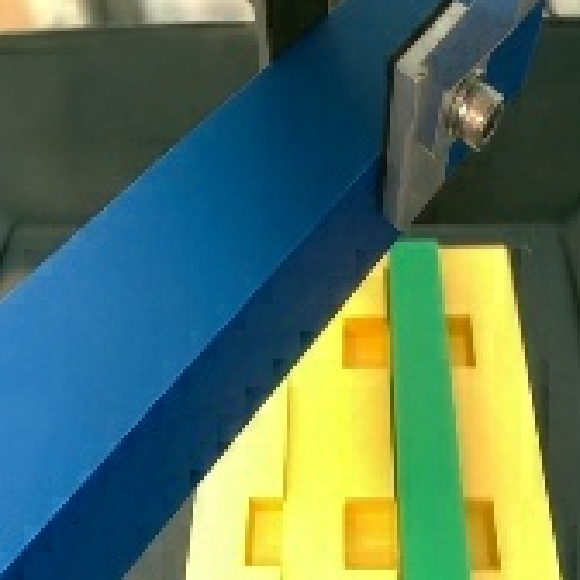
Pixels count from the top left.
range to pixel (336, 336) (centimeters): 41
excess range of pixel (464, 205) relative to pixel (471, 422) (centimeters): 12
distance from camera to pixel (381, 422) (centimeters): 37
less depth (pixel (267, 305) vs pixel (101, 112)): pixel (267, 305)
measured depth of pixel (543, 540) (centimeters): 33
